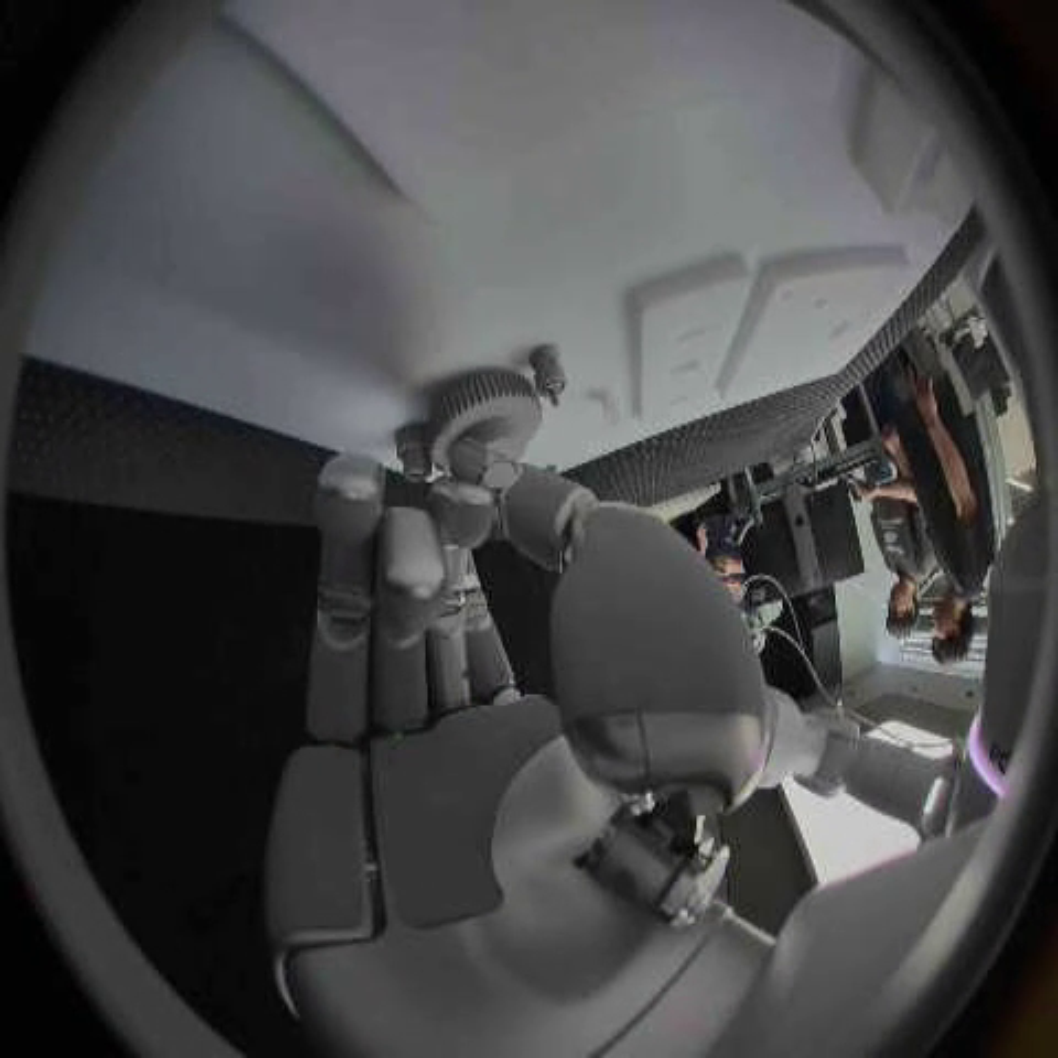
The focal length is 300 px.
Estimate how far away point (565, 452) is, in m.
0.239
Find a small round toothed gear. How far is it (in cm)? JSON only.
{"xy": [497, 408], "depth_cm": 12.5}
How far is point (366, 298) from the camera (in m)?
0.074
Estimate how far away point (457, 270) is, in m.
0.076
